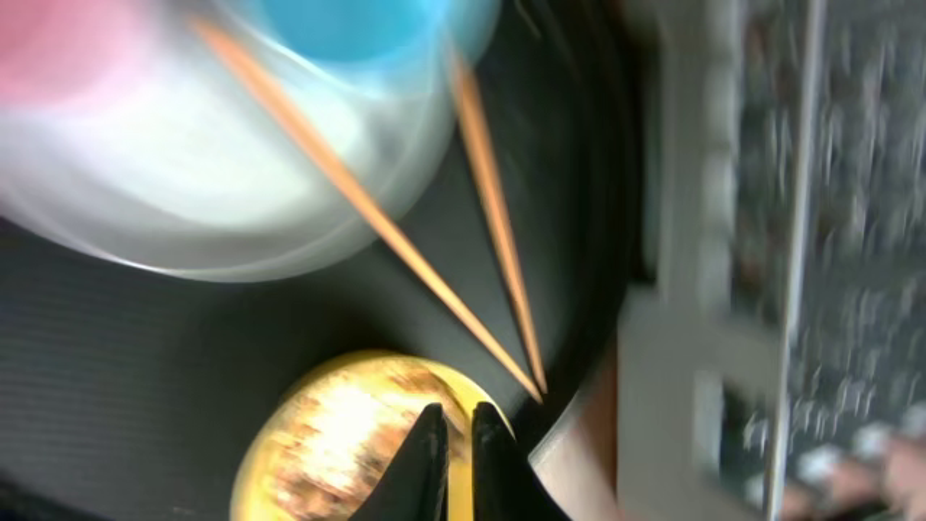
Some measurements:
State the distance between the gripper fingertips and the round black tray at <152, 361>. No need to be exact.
The fingertips are 17 cm from the round black tray at <152, 361>.
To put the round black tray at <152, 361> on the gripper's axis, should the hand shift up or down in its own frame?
To aim directly at the round black tray at <152, 361>, the end effector must shift, in its own frame, down.
